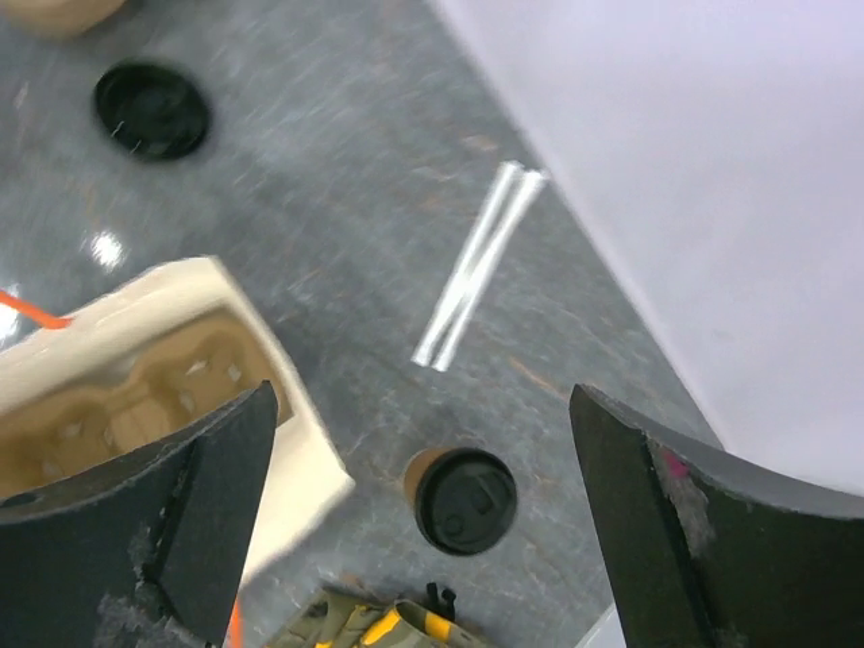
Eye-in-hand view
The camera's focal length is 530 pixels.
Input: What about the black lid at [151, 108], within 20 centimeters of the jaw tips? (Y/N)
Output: N
